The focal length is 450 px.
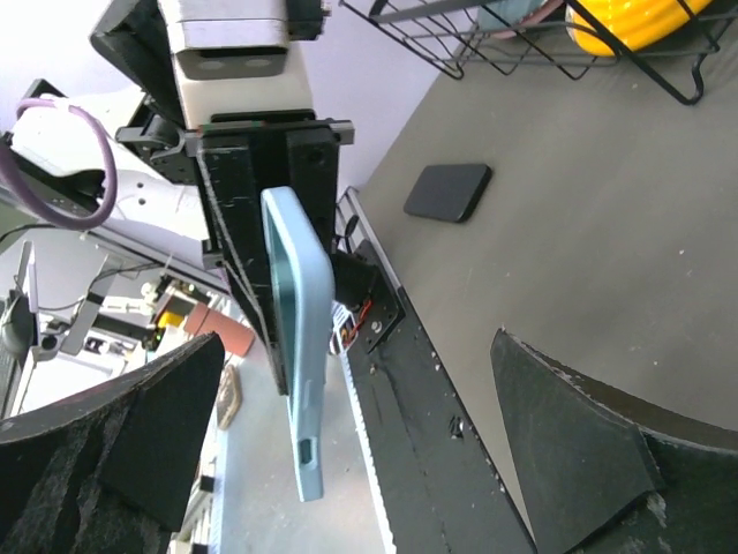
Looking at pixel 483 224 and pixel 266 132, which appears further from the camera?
pixel 483 224

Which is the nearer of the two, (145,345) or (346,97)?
(346,97)

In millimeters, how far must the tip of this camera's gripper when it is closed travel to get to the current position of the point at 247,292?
105

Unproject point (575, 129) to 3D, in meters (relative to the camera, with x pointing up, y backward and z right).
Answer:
(0.136, -0.405, 0.187)

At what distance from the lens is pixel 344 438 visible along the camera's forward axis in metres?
0.506

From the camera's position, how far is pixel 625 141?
352 mm

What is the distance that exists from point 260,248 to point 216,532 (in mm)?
650

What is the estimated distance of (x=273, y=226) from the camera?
6.92 inches

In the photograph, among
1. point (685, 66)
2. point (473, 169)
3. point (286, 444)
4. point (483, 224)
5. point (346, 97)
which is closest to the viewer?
point (685, 66)

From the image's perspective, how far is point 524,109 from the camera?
485mm

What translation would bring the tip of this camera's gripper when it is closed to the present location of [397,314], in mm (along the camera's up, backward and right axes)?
(-18, -364, 36)

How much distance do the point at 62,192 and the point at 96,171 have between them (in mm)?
39

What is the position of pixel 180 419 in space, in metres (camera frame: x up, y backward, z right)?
(-0.035, -0.113, -0.048)

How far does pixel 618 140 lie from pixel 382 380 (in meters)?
0.316

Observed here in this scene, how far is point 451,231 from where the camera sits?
1.665ft

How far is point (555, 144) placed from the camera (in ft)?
1.379

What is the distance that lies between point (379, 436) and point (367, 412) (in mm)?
42

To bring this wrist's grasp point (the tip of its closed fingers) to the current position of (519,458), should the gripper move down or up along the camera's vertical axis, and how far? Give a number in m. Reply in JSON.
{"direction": "down", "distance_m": 0.029}

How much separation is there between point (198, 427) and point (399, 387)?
35.2 cm

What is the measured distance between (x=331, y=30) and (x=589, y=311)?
23.56 inches

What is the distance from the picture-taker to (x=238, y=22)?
15.8cm

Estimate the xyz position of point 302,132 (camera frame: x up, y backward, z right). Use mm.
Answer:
(68, -206, -30)

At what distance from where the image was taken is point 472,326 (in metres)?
0.414

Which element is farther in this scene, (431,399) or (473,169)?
(473,169)

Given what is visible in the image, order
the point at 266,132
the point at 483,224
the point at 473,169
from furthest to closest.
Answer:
the point at 473,169, the point at 483,224, the point at 266,132

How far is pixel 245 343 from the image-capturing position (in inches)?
36.87

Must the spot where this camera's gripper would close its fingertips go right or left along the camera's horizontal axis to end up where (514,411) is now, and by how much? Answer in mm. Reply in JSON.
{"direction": "right", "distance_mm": 45}
